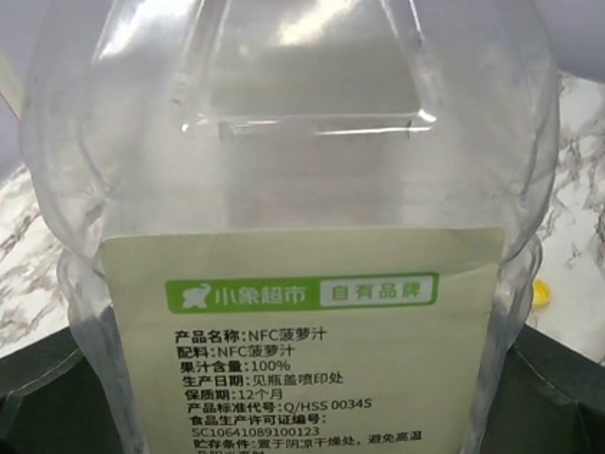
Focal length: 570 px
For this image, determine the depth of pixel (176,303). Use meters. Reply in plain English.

Relative to the camera, pixel (176,303) sits at a depth of 0.075 meters.

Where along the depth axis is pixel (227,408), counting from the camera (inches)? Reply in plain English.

In camera coordinates, pixel (227,408) has a depth of 3.3 inches.

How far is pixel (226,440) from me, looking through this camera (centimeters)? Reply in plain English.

Relative to the camera, pixel (226,440) sits at a depth of 8.6 centimeters.

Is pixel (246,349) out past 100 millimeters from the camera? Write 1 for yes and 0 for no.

0

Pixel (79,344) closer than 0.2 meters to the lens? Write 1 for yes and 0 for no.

1

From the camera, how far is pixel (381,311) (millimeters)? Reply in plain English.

Pixel (381,311) has a depth from the camera of 75 millimeters.

